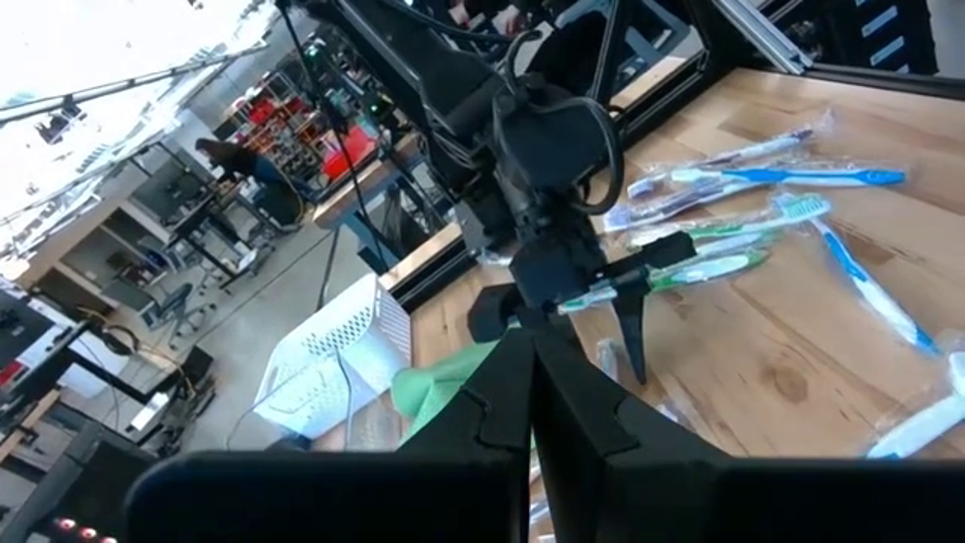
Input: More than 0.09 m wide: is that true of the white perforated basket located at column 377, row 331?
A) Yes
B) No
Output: A)
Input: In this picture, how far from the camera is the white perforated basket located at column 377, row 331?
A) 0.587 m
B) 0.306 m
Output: A)
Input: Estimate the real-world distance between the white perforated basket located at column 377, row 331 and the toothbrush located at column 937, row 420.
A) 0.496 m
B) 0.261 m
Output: A)
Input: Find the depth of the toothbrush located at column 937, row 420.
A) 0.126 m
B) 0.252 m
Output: B)
